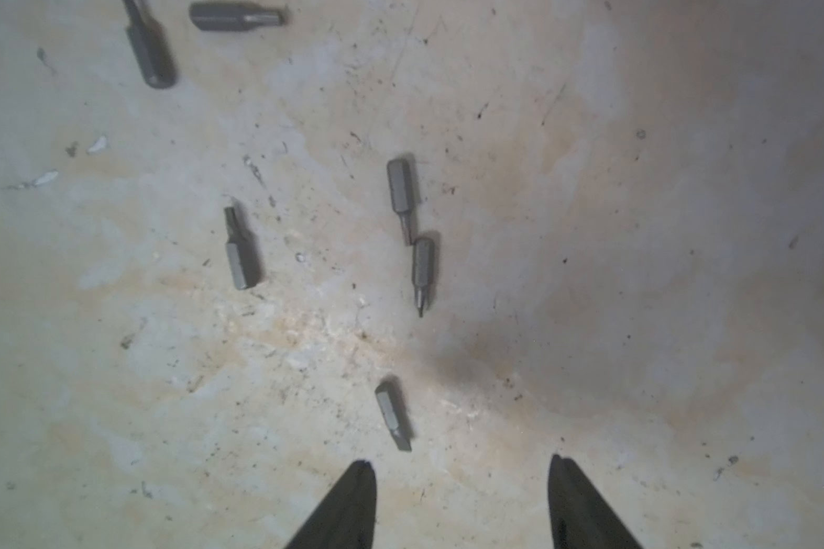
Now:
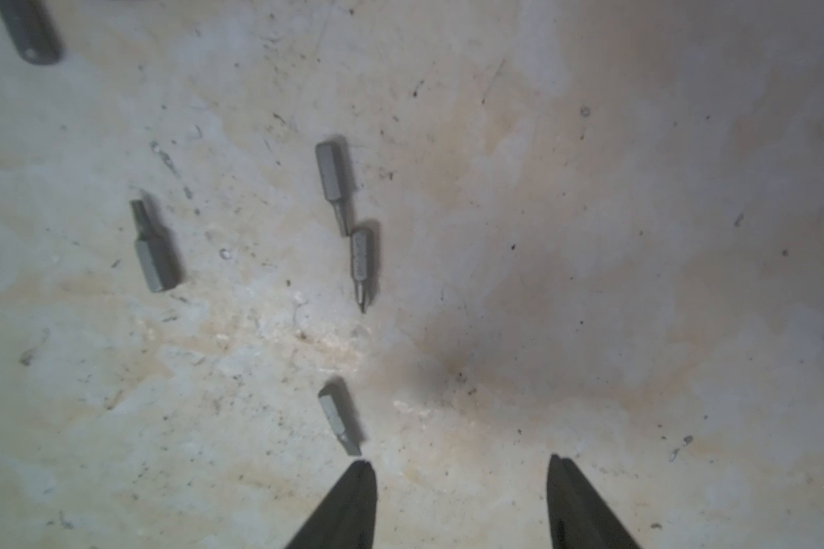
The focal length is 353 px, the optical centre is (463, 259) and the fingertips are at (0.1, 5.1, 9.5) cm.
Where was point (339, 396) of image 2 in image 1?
[393, 393]
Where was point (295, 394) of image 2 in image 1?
[353, 389]
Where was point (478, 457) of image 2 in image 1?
[521, 461]
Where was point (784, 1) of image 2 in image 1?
out of view
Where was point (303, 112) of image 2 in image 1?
[377, 131]
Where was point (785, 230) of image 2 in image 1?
out of view
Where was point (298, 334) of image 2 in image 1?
[359, 334]
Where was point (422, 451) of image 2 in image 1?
[467, 451]
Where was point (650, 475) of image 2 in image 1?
[692, 493]
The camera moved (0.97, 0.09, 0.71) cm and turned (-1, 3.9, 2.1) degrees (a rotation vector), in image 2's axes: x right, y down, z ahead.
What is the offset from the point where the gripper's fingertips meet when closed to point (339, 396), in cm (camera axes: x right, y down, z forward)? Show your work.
In image 1: (393, 393)
Lens distortion: small
Without the rotation = (393, 393) rotated by (1, -3.9, -2.1) degrees = (373, 391)
Parallax in x = 373 − 339 = 34 px
Pixels from centre = 373 − 463 = -90 px
Depth = (focal length × move right − pixels from centre × move ahead) ÷ parallax = (353 × 0.97 − (-90) × 0.71) ÷ 34 = (342.41 − (-63.9)) ÷ 34 = 406.31 ÷ 34 = 12.0 cm
Right of the camera ≈ -4.2 cm
Down from the camera ≈ 4.3 cm
Offset = (right, down, depth) − fingertips = (-4.2, 4.3, 12.0) − (0.1, 5.1, 9.5) = (-4.3, -0.8, 2.5) cm
If I closed now, would that point be between the fingertips? no
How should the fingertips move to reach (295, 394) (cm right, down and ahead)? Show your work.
In image 1: (353, 389)
Lens distortion: small
Without the rotation = (353, 389) rotated by (1, -3.9, -2.1) degrees = (332, 389)
Parallax in x = 332 − 295 = 37 px
Pixels from centre = 332 − 463 = -131 px
Depth = (focal length × move right − pixels from centre × move ahead) ÷ parallax = (353 × 0.97 − (-131) × 0.71) ÷ 37 = (342.41 − (-93.01)) ÷ 37 = 435.42 ÷ 37 = 11.8 cm
Right of the camera ≈ -5.6 cm
Down from the camera ≈ 4.2 cm
Offset = (right, down, depth) − fingertips = (-5.6, 4.2, 11.8) − (0.1, 5.1, 9.5) = (-5.7, -0.9, 2.3) cm
If I closed now, would that point be between the fingertips? no
